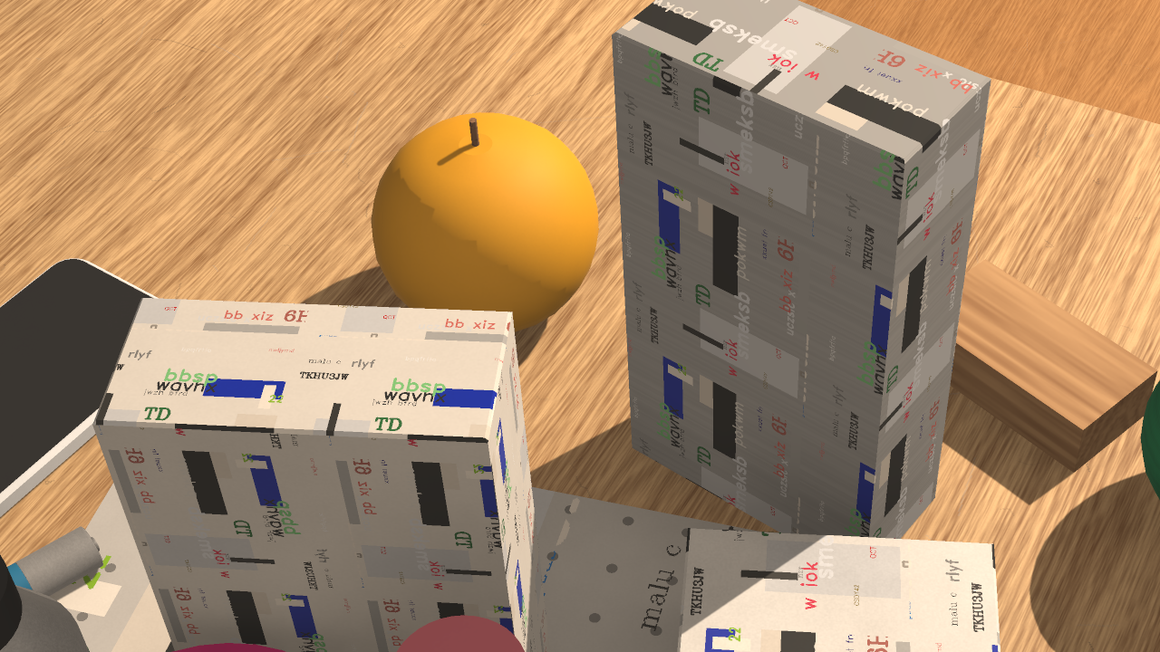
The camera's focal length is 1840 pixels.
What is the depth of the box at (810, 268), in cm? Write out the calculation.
Physical size ≈ 9.8 cm
Edge pixels: (622, 243), (962, 289)
Size in the image = √((962 − 622)² + (289 − 243)²) = 343 px
Distance from the camera = focal length × physical size / size in the image = 1840 × 9.8 / 343 = 52.6 cm
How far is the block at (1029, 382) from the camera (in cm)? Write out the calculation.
Physical size ≈ 4.2 cm
Edge pixels: (1004, 422), (1072, 316)
Size in the image = √((1072 − 1004)² + (422 − 316)²) = 126 px
Distance from the camera = focal length × physical size / size in the image = 1840 × 4.2 / 126 = 61.3 cm
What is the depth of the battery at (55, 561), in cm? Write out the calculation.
Physical size ≈ 1.4 cm
Edge pixels: (46, 545), (67, 584)
Size in the image = √((67 − 46)² + (584 − 545)²) = 44 px
Distance from the camera = focal length × physical size / size in the image = 1840 × 1.4 / 44 = 58.5 cm
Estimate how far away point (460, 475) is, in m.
0.405
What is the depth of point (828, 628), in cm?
50.5
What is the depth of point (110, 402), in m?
0.409
